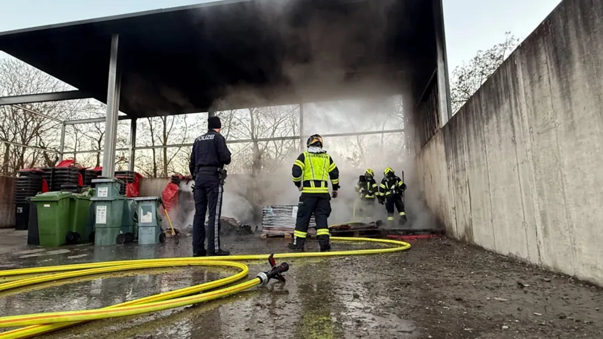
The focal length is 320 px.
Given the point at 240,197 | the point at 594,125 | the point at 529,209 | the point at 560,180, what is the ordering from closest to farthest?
1. the point at 594,125
2. the point at 560,180
3. the point at 529,209
4. the point at 240,197

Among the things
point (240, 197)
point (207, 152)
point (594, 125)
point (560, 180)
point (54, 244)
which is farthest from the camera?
point (240, 197)

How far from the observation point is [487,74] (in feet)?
39.3

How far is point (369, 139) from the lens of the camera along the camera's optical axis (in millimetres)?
11562

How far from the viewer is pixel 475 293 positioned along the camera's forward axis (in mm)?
2221

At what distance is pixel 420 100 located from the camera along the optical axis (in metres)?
9.48

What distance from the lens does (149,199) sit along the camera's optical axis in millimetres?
5941

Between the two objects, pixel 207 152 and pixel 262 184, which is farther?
pixel 262 184

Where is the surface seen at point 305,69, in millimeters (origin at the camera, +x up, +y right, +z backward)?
(3286, 141, -10469)

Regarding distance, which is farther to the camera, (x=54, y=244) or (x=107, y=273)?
(x=54, y=244)

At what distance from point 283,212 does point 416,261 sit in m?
3.94

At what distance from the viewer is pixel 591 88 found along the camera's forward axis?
219 centimetres

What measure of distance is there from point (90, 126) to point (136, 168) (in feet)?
12.0

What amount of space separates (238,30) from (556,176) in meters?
7.69

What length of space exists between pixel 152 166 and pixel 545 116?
46.4 feet

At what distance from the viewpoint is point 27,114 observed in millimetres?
13867

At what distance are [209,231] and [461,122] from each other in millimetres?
4079

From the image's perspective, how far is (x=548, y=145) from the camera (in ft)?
8.83

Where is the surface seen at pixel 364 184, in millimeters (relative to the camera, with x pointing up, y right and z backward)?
(-461, 1906, -9734)

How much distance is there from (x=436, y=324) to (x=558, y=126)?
1.99 m

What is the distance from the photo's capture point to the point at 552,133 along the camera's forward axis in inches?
104

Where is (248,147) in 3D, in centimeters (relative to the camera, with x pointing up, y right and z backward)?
(87, -208, -1255)

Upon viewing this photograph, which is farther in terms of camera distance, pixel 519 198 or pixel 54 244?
pixel 54 244
